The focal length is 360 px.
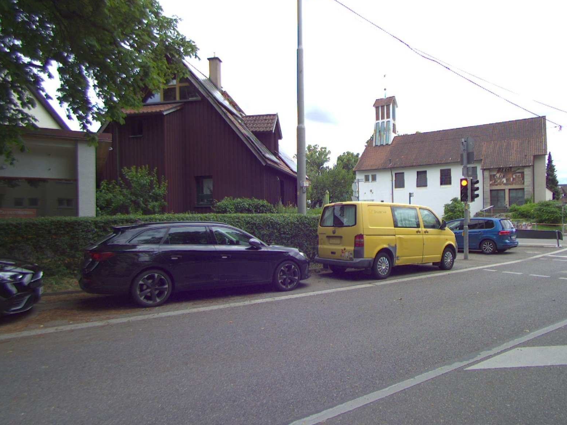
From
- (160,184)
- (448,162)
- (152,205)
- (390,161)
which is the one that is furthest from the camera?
(390,161)

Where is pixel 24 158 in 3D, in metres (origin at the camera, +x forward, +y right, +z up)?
(12.25, -8.37, 1.67)

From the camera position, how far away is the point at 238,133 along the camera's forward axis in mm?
16025

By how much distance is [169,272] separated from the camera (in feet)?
22.0

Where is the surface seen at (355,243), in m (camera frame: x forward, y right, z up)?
(8.74, 1.79, -0.74)

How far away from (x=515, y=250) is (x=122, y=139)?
18.0 meters

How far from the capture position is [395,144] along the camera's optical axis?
55710mm

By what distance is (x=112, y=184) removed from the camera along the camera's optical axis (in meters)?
16.4

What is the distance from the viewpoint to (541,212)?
32408 mm

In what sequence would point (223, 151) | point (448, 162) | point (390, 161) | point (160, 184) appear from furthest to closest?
1. point (390, 161)
2. point (448, 162)
3. point (223, 151)
4. point (160, 184)

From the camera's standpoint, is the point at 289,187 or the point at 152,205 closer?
the point at 152,205

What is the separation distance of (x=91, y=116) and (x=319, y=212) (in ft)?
20.0

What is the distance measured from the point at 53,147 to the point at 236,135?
6.82 meters

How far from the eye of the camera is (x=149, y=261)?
6.29 meters

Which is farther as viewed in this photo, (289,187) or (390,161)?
(390,161)

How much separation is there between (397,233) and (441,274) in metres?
1.54

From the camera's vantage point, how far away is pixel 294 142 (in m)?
12.9

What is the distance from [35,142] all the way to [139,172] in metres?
3.26

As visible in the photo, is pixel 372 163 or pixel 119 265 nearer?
pixel 119 265

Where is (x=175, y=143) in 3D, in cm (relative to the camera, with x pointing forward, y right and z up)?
(1670, -488, 301)

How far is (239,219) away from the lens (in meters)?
9.90

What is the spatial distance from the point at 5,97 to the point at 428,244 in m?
10.9

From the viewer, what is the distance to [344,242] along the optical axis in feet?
29.2
